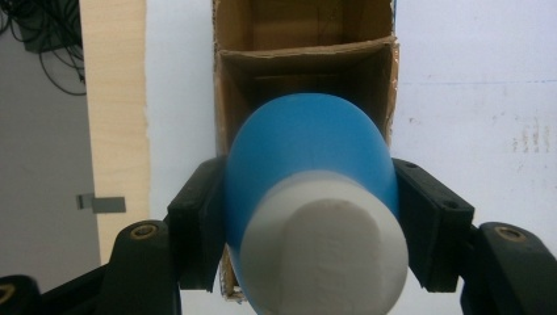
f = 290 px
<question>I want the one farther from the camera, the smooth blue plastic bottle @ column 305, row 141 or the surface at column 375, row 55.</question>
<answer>The surface at column 375, row 55.</answer>
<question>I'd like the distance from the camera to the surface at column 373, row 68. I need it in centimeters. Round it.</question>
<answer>17 cm.</answer>
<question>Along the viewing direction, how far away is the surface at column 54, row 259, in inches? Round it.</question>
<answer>44 in.</answer>
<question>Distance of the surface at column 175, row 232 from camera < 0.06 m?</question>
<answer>No.</answer>
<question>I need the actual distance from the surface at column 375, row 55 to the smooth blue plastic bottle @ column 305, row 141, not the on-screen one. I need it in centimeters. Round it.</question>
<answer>12 cm.</answer>
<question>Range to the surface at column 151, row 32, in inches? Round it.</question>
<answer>13 in.</answer>
